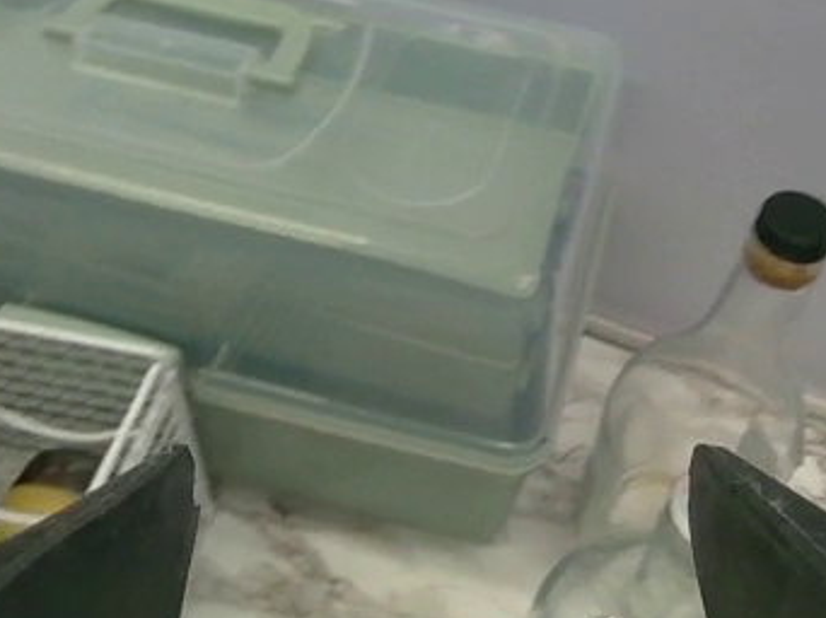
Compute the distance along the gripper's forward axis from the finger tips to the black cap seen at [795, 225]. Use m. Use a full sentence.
Along the gripper's pointing direction, the black cap seen at [795, 225] lies ahead of the fingertips by 0.165 meters.
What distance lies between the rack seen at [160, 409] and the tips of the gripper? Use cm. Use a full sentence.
Distance from the claw tips to the rack seen at [160, 409] is estimated at 29.1 centimeters.
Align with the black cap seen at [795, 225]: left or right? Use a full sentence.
With the gripper as reference, the black cap seen at [795, 225] sits to the right.
